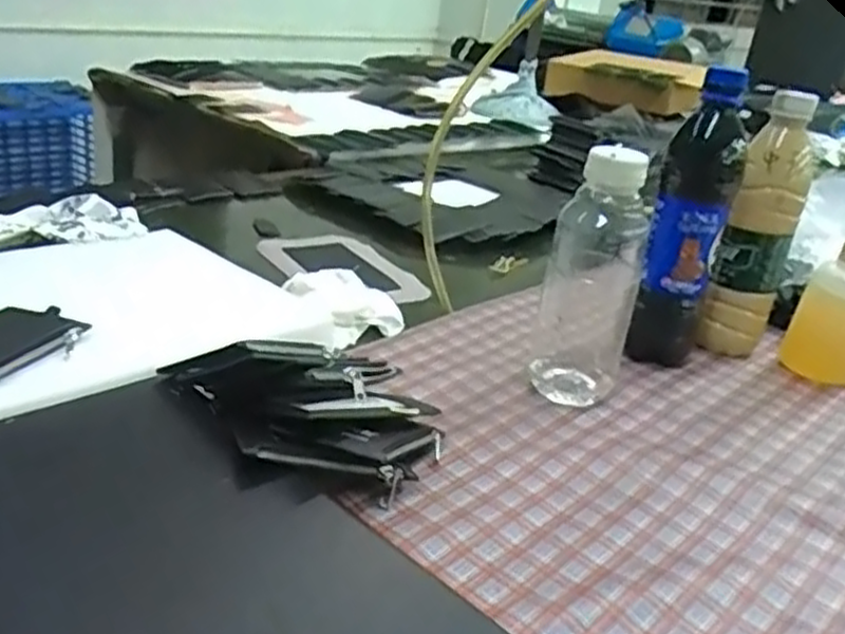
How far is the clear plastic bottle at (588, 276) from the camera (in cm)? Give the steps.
Edge pixels: (622, 146), (560, 405)
Actual size ≈ 19.9 cm
Size in the image = √((622 - 560)² + (405 - 146)²) = 266 px
Focal length ≈ 790 px
Depth = focal length × actual size / size in the image = 790 × 19.9 / 266 = 59.1 cm
